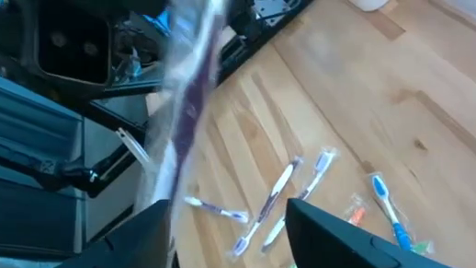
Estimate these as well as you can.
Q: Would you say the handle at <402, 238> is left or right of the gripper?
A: Right.
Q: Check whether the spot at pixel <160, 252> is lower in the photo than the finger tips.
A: Yes.
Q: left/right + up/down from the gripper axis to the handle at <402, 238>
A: Right by 22.7 centimetres, down by 15.6 centimetres.
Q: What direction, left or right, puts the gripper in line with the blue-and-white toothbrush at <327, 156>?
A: Right.
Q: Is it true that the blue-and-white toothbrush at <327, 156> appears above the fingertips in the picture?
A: Yes.
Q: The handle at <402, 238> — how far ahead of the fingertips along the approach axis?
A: 20.9 centimetres.
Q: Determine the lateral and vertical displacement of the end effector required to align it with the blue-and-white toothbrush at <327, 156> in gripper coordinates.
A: Right by 17.7 centimetres, down by 9.7 centimetres.
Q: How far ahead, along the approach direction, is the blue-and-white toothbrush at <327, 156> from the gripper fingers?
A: 34.1 centimetres.
